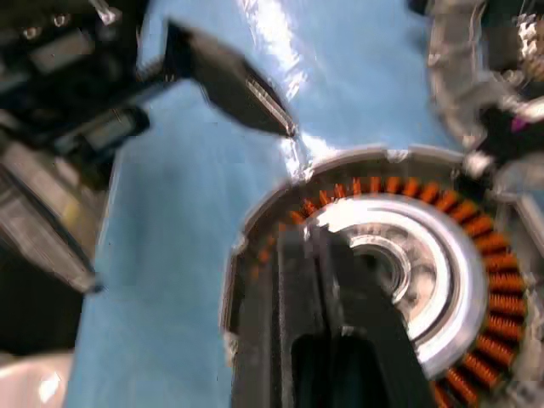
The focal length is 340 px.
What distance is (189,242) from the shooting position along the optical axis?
166 millimetres

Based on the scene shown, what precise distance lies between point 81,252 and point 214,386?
0.066m

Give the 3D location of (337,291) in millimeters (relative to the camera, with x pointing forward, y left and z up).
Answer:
(64, -13, -16)

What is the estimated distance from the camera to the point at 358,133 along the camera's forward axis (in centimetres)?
17.0

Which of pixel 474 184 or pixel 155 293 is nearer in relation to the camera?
pixel 474 184

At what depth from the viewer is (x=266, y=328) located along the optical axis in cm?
6.1

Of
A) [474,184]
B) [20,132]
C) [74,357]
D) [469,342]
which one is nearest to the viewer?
[469,342]

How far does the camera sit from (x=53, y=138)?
130 mm

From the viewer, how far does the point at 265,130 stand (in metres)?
0.123

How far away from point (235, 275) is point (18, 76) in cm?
9.9

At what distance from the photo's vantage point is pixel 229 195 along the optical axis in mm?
177

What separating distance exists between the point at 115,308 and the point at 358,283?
13.1 cm

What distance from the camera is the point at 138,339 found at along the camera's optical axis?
0.142 m

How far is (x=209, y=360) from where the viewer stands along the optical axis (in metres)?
0.125

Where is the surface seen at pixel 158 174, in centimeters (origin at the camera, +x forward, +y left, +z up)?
(21.1, 7.0, 2.0)

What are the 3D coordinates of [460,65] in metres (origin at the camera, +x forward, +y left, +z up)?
(0.104, -0.060, 0.045)

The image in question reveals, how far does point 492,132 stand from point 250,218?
79 millimetres

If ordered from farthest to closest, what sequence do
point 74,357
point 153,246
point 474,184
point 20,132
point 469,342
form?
point 153,246
point 74,357
point 20,132
point 474,184
point 469,342

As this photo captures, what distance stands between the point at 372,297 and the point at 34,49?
0.126m

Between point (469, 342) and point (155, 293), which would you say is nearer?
point (469, 342)

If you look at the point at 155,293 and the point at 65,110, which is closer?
the point at 65,110

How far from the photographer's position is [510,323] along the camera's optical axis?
3.20 inches

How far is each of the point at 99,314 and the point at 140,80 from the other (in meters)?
0.110
